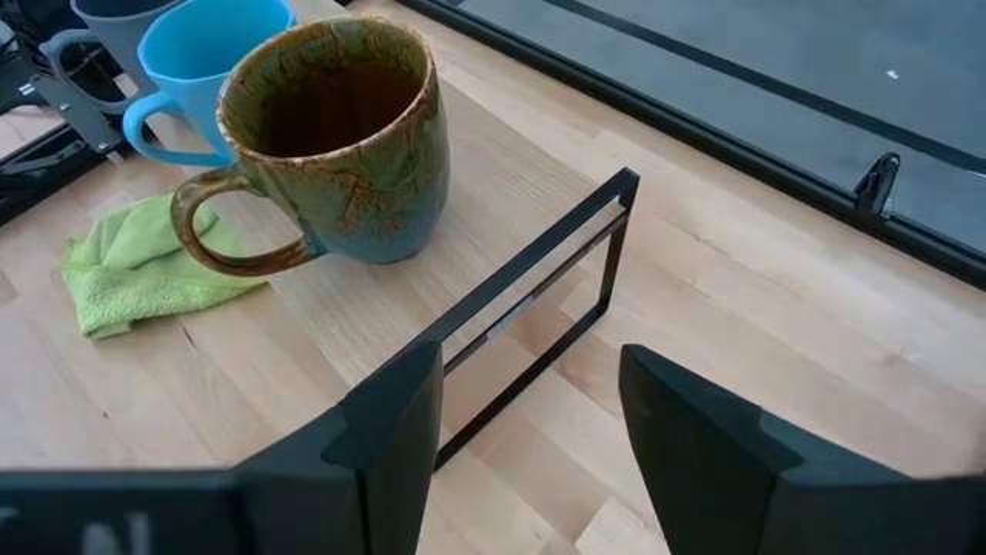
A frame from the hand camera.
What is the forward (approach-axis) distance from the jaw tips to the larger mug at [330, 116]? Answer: 19.0 centimetres
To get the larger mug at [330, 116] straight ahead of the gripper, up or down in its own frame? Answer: up
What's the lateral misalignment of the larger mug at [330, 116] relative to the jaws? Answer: left 10.0 centimetres
